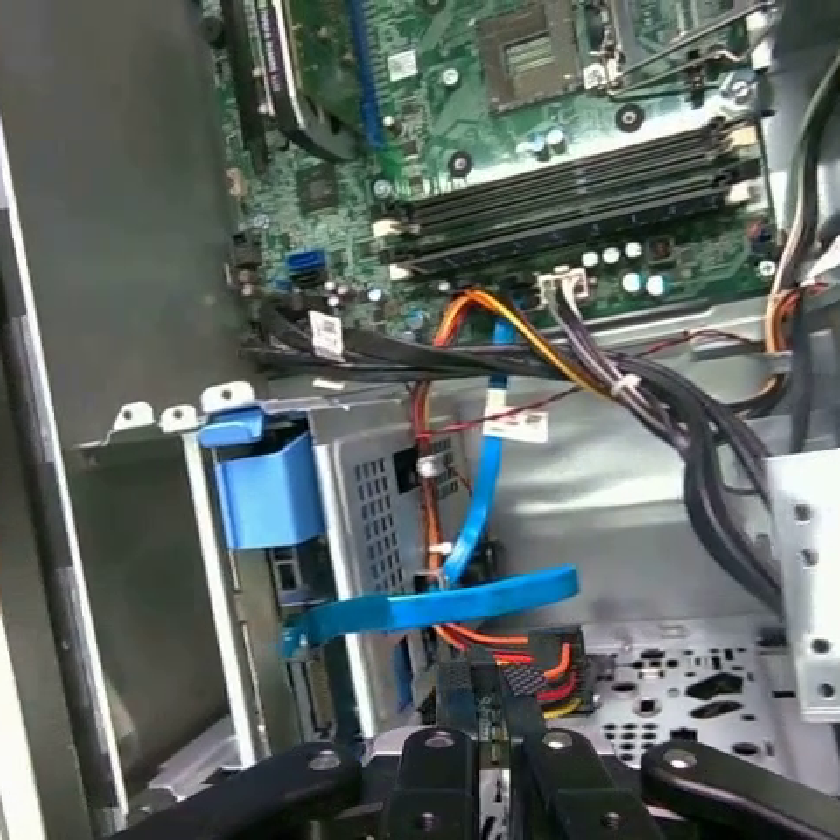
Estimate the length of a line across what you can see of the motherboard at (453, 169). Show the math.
True size ≈ 24.5 cm
Opposite edges: (228, 169), (763, 169)
Size in pixels = 763 - 228 = 535 px
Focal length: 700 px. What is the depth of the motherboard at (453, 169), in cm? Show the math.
Depth = focal length * true size / size in pixels = 700 * 24.5 / 535 = 32.1 cm
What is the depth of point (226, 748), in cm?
24.0
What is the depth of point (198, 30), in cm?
34.6
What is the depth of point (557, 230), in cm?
27.7
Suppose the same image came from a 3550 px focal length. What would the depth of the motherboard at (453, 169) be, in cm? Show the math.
Depth = focal length * true size / size in pixels = 3550 * 24.5 / 535 = 162.6 cm
